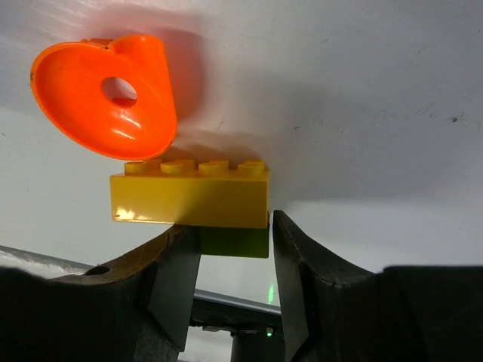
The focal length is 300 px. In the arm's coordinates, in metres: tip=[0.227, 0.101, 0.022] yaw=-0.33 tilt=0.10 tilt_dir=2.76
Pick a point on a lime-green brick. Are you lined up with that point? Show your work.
Lime-green brick: at (235, 245)
Where the gripper would land: (237, 216)
Error right in the image ≈ 0.002 m
Error up in the image ≈ 0.001 m
Image right, in the arm's axes = (cos(yaw), sin(yaw)) = (cos(-0.33), sin(-0.33)) = (0.946, -0.324)
Image up, in the arm's axes = (-sin(yaw), cos(yaw)) = (0.324, 0.946)
Move = error right × image right + error up × image up = 0.002 × (0.946, -0.324) + 0.001 × (0.324, 0.946) = (0.002, 0.000) m
New position = tip + move = (0.227, 0.101) + (0.002, 0.000) = (0.229, 0.101) m
Distance to move = √(0.002² + 0.000²) = 0.002 m
Lined up (within 0.02 m)? 0.002 < 0.02, so yes
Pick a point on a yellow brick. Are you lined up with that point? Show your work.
Yellow brick: at (189, 197)
Where the gripper would land: (237, 216)
Error right in the image ≈ -0.017 m
Error up in the image ≈ 0.030 m
Image right, in the arm's axes = (cos(yaw), sin(yaw)) = (cos(-0.33), sin(-0.33)) = (0.946, -0.324)
Image up, in the arm's axes = (-sin(yaw), cos(yaw)) = (0.324, 0.946)
Move = error right × image right + error up × image up = -0.017 × (0.946, -0.324) + 0.030 × (0.324, 0.946) = (-0.006, 0.034) m
New position = tip + move = (0.227, 0.101) + (-0.006, 0.034) = (0.221, 0.135) m
Distance to move = √((-0.006)² + 0.034²) = 0.035 m
Lined up (within 0.02 m)? 0.035 ≥ 0.02, so no
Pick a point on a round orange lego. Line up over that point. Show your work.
Round orange lego: at (102, 94)
Where the gripper would land: (237, 216)
Error right in the image ≈ -0.046 m
Error up in the image ≈ 0.067 m
Image right, in the arm's axes = (cos(yaw), sin(yaw)) = (cos(-0.33), sin(-0.33)) = (0.946, -0.324)
Image up, in the arm's axes = (-sin(yaw), cos(yaw)) = (0.324, 0.946)
Move = error right × image right + error up × image up = -0.046 × (0.946, -0.324) + 0.067 × (0.324, 0.946) = (-0.022, 0.078) m
New position = tip + move = (0.227, 0.101) + (-0.022, 0.078) = (0.205, 0.179) m
Distance to move = √((-0.022)² + 0.078²) = 0.081 m
Lined up before the move (within 0.02 m)? 0.081 ≥ 0.02, so no
